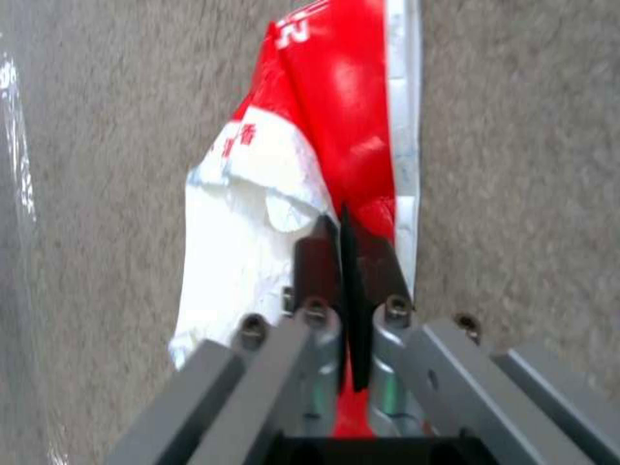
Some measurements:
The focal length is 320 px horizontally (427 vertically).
Can you tell how far the wrapper at (x=303, y=194) is from the camera?
1. 0.121 m
2. 0.195 m
Answer: 1
Is the spot at (x=268, y=162) at a shallower depth than the spot at (x=523, y=248)?
1. Yes
2. No
Answer: 2
Calculate the distance from the wrapper at (x=303, y=194) to the spot at (x=268, y=162).
Answer: 0.017 m
Distance of the spot at (x=543, y=24) from the lens?
1. 0.059 m
2. 0.088 m
Answer: 2
Estimate the distance that separates the spot at (x=523, y=248) and the spot at (x=513, y=169).
Answer: 0.018 m
For this image, determine the depth of the spot at (x=515, y=228).
1. 0.203 m
2. 0.439 m
3. 0.043 m
4. 0.094 m
Answer: 4
How far do you reckon the spot at (x=515, y=228) is from the spot at (x=380, y=68)?
1. 0.106 m
2. 0.060 m
Answer: 2
Give the 3D distance separating the spot at (x=380, y=135) and the spot at (x=543, y=24).
1. 0.071 m
2. 0.051 m
Answer: 2
